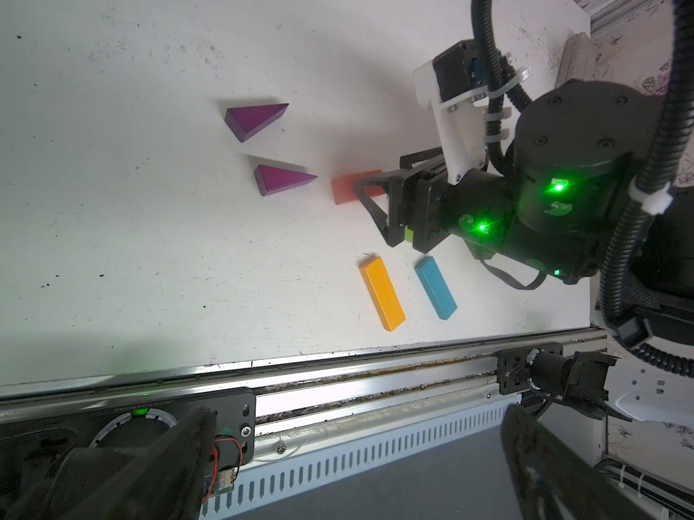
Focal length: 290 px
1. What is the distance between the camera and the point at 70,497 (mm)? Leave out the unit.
243
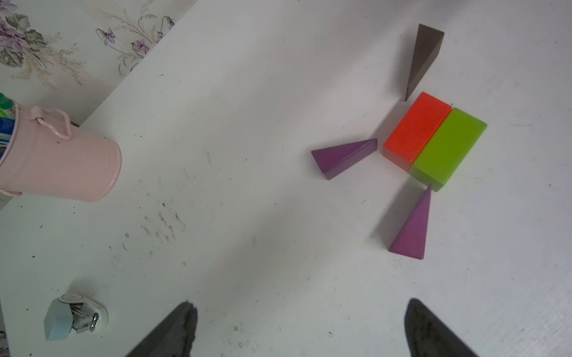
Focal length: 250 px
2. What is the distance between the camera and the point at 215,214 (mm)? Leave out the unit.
298
